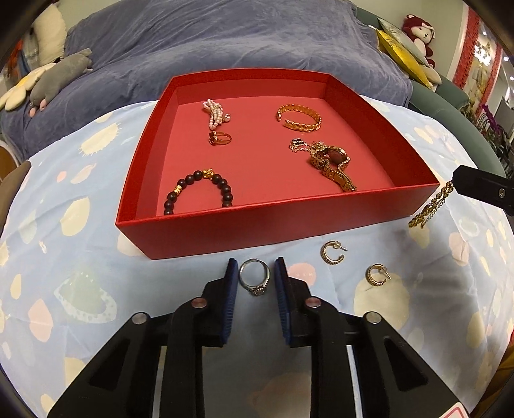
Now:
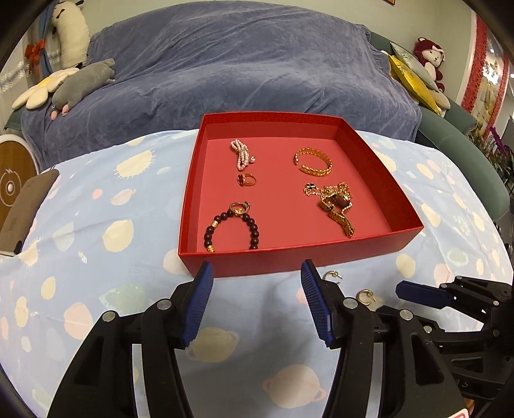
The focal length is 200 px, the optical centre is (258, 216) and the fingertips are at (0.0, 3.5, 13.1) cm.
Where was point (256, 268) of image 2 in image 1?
[225, 238]
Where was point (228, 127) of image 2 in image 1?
[200, 88]
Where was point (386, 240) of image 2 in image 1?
[394, 199]
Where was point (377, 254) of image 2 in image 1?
[384, 219]
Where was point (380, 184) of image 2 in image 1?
[380, 138]
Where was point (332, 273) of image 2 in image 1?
[332, 244]
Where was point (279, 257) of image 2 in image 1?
[255, 221]
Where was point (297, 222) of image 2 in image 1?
[282, 181]
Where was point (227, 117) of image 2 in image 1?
[199, 78]
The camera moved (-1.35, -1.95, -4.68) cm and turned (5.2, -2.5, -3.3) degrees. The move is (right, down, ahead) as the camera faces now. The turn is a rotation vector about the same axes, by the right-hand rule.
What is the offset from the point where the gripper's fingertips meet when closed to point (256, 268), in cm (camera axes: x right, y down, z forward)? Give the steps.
In image 1: (225, 238)
Lens distortion: small
With the camera's turn undone = (225, 238) rotated by (-5.2, 2.5, 3.3) degrees = (232, 255)
Disparity in x = 232 − 256 = -24 px
Pixels from centre = 232 − 258 = -26 px
Depth = (focal length × move right − pixels from centre × move ahead) / disparity = (200 × (-1.35) − (-26) × (-4.68)) / (-24) = (-270 − 121.68) / (-24) = -391.68 / (-24) = 16.3 cm
Right of the camera = (x − centre x) × depth / focal length = (256 − 258) × 16.3 / 200 = -0.2 cm
Down from the camera = (y − centre y) × depth / focal length = (268 − 216) × 16.3 / 200 = 4.2 cm
From the fingertips = (right, down, depth) − fingertips = (-0.2, 4.2, 16.3) − (0.0, 3.5, 13.1) = (-0.2, 0.7, 3.2) cm
If I closed now, would that point be between the fingertips? no
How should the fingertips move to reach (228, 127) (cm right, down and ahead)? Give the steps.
In image 1: (200, 88)
Lens distortion: too large to triangulate
Depth ≈ 30.1 cm
Right of the camera ≈ -4.9 cm
Down from the camera ≈ -14.5 cm
From the fingertips = (right, down, depth) − fingertips = (-4.9, -14.5, 30.1) − (0.0, 3.5, 13.1) = (-4.9, -18.0, 17.0) cm
If I closed now, would that point be between the fingertips? no
